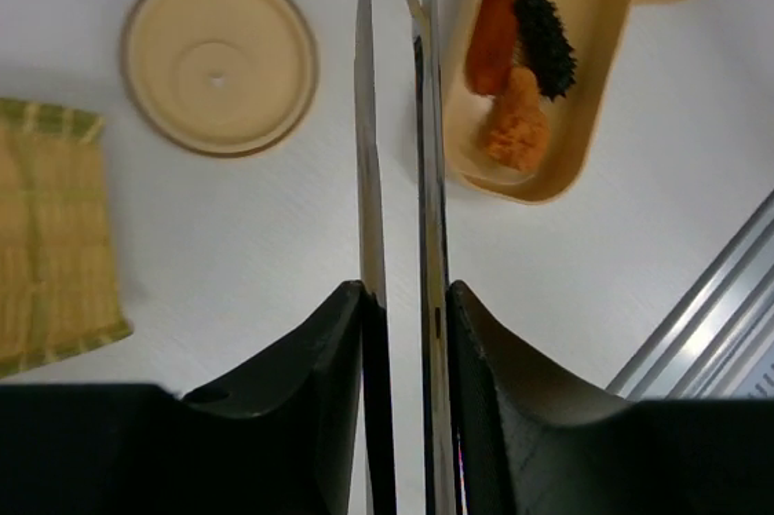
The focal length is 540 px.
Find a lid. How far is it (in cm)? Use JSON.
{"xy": [219, 48], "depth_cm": 31.5}
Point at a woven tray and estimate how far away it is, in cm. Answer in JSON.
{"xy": [36, 303], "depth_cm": 29.7}
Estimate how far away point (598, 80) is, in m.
0.35
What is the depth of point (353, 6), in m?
0.34
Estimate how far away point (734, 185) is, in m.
0.43
